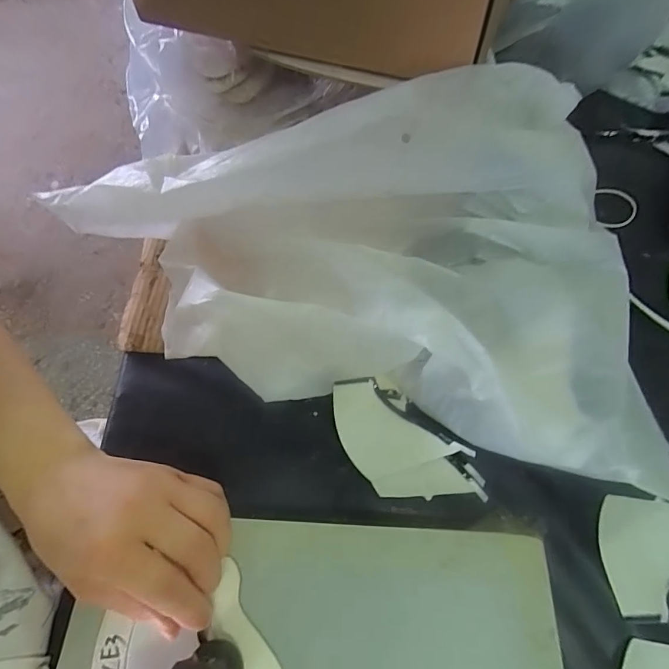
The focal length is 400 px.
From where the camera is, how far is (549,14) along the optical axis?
0.358 m

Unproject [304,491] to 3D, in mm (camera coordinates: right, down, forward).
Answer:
(-22, 112, 290)

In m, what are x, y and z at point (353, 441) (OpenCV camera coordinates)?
(0.014, 0.078, 0.296)

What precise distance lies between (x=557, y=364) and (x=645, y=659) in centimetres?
17.6

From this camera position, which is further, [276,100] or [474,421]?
[276,100]

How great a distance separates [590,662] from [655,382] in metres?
0.202

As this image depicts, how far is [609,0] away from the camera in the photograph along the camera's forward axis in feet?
1.172

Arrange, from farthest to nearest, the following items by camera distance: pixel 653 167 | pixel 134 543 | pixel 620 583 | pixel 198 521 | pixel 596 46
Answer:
pixel 653 167
pixel 596 46
pixel 620 583
pixel 198 521
pixel 134 543

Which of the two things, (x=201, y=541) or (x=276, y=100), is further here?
(x=276, y=100)

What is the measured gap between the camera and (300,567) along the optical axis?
0.258 meters

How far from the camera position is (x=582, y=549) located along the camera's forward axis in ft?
0.894

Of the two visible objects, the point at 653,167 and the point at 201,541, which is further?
the point at 653,167

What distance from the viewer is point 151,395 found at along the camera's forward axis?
0.322m

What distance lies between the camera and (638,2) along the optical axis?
36.8cm

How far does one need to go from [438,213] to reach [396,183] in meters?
0.038

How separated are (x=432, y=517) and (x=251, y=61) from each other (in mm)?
460

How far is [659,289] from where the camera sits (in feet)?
1.164

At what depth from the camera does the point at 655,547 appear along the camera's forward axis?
0.884ft

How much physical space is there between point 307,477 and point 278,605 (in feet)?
0.257

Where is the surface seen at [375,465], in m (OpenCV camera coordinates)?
(0.029, 0.094, 0.292)

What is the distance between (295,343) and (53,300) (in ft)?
4.037

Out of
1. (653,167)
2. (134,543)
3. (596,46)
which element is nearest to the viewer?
(134,543)

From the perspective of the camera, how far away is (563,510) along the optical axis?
0.926ft
